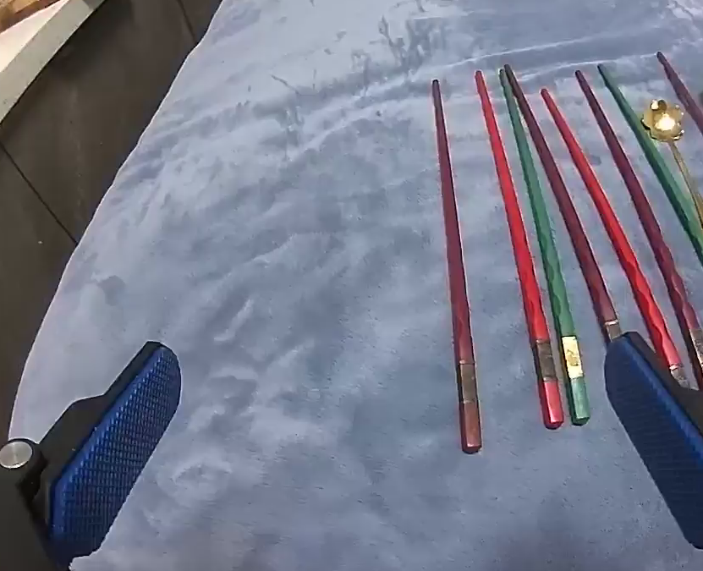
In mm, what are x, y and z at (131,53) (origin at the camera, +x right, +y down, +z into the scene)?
(-319, -312, 636)

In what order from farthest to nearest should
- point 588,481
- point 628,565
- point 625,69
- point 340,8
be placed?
point 340,8 > point 625,69 > point 588,481 > point 628,565

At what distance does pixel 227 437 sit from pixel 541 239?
0.178 metres

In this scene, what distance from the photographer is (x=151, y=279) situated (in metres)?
0.280

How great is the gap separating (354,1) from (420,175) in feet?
0.803

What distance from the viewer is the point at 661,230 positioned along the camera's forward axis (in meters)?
0.236

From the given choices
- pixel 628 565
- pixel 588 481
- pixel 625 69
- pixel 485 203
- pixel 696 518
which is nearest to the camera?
pixel 696 518

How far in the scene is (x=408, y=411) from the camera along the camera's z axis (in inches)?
8.60

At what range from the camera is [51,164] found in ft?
1.704

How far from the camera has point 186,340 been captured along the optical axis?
0.850ft

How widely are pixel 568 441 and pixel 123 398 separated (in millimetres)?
173

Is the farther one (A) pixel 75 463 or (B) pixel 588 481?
(B) pixel 588 481

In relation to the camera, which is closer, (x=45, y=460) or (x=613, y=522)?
(x=45, y=460)

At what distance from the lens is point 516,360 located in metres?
0.221

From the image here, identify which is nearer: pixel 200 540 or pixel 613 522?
pixel 613 522

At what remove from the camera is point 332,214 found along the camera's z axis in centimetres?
28.2

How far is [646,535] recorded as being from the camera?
16.4 cm

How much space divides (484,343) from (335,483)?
0.294 ft

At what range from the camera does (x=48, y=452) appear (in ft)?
0.248

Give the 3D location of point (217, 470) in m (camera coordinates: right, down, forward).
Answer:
(-0.059, 0.084, 0.218)

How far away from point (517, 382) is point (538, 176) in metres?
0.121

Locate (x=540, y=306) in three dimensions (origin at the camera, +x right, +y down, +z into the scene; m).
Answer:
(0.086, 0.012, 0.228)

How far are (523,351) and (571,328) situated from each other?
0.95 inches
